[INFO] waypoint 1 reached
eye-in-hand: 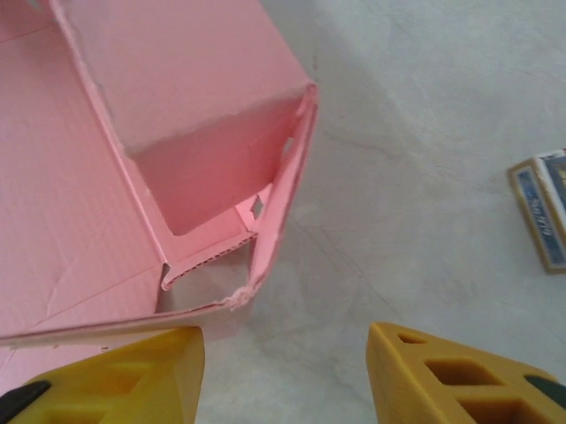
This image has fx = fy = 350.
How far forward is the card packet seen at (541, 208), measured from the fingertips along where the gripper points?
Approx. 0.087m.

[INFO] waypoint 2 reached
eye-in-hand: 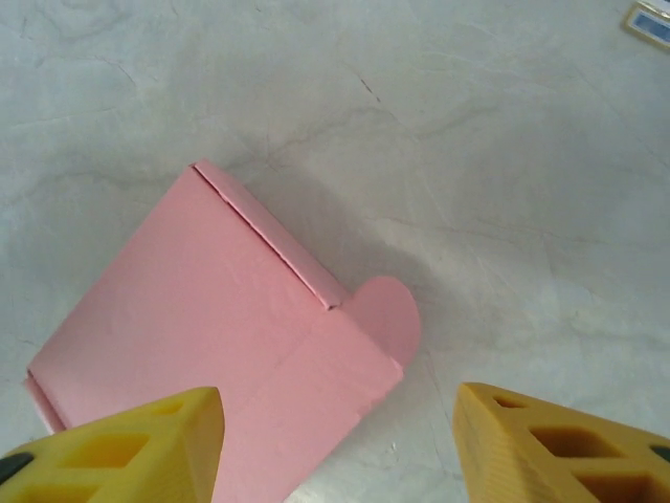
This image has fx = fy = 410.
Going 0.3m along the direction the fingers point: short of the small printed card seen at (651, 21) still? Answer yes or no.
No.

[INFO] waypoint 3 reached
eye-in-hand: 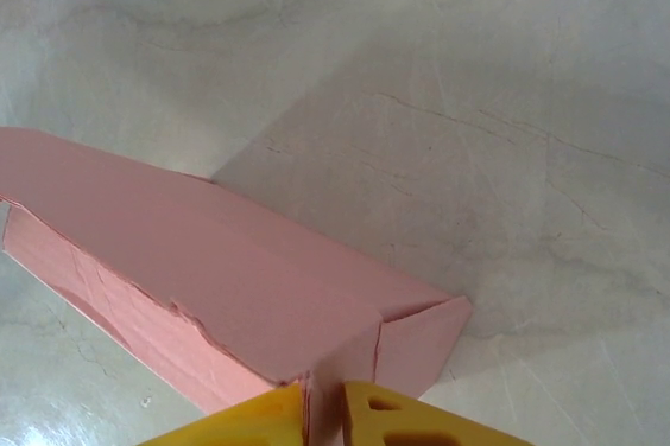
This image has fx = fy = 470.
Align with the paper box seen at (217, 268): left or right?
Left.

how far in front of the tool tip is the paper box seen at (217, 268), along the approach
Approx. 0.031m.

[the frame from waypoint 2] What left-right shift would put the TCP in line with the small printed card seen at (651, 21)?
Right 0.135m.

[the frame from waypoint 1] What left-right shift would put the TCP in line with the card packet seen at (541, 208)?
Right 0.128m.

